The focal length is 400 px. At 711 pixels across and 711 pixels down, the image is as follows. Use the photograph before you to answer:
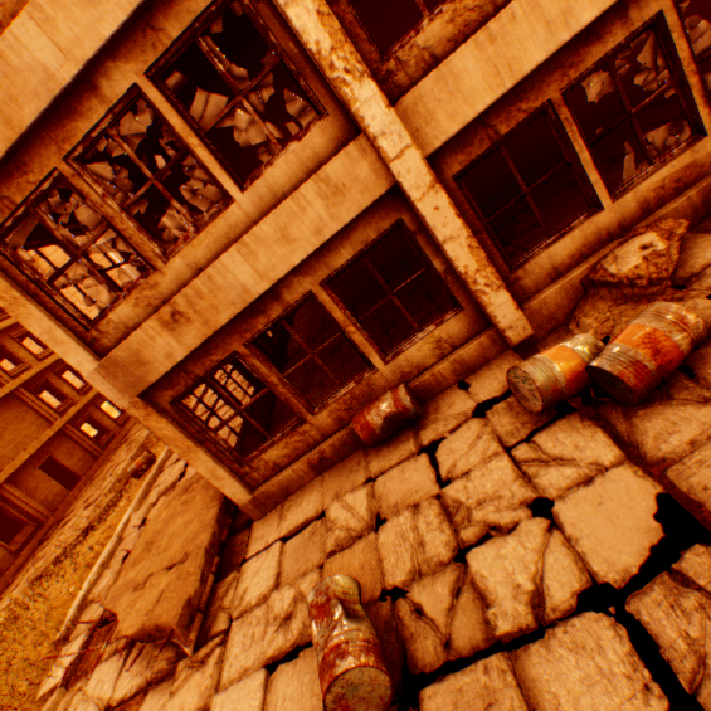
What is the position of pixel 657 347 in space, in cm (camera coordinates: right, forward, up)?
(269, 367, 7)

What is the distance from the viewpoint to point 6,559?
55.9ft

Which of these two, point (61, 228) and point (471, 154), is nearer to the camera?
point (471, 154)

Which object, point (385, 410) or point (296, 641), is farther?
point (385, 410)

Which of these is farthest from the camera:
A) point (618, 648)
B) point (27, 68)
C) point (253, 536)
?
point (253, 536)

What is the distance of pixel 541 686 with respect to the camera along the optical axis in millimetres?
2775

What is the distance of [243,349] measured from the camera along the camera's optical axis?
224 inches

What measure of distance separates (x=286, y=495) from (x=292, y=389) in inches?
74.0

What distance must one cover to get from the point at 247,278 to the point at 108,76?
2601mm

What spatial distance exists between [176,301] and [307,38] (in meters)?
3.37

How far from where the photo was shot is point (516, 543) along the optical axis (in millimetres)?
3561

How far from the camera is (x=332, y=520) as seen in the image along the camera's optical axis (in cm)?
528

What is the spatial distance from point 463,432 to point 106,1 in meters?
6.08

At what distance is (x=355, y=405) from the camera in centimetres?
619

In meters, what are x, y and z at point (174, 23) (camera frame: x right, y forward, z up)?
(-1.93, 4.17, 3.53)

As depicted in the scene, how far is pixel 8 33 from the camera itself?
13.1 feet

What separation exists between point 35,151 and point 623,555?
23.0ft

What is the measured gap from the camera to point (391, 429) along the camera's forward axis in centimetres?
570

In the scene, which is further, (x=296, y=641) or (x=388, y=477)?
(x=388, y=477)

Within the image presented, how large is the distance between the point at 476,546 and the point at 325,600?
1.44 metres

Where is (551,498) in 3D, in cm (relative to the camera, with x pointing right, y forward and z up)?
(176, 370, -129)

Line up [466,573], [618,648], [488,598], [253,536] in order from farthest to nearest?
[253,536], [466,573], [488,598], [618,648]

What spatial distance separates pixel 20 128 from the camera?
4336 mm
